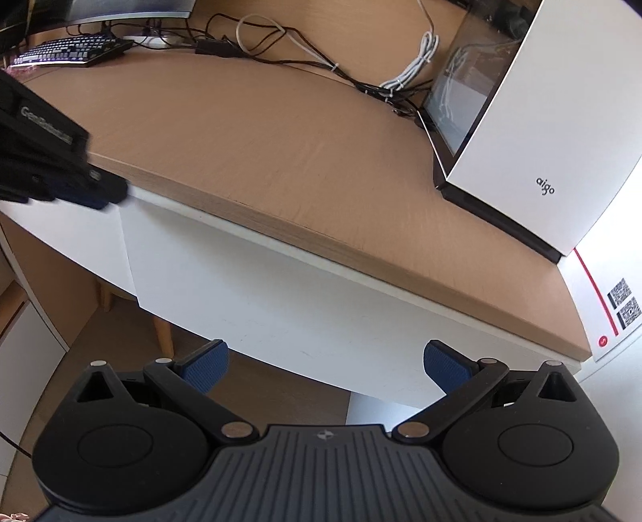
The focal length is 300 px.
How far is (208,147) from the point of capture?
0.25 meters

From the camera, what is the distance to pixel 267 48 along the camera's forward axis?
1.939 ft

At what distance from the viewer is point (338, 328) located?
0.26 m

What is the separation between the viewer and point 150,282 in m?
0.27

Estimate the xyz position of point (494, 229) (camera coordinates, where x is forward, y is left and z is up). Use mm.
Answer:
(340, -217, 62)

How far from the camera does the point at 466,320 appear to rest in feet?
0.77

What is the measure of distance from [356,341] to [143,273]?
213 mm

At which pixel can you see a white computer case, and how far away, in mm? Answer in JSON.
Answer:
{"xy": [534, 153], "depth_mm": 271}

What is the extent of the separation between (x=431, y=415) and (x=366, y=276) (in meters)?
0.17

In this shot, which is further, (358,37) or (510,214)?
(358,37)

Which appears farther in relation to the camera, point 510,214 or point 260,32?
point 260,32

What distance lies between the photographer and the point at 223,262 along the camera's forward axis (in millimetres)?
237

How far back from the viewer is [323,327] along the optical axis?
0.869 ft

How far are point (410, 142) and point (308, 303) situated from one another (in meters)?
0.35

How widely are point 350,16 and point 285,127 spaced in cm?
49.5

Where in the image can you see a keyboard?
(68, 50)

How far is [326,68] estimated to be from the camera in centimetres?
61.1

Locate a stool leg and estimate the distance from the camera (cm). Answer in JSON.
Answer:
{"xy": [163, 333], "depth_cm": 93.6}

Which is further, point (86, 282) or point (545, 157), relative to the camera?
point (86, 282)

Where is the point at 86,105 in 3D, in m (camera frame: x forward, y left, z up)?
(0.250, 0.293, 0.217)
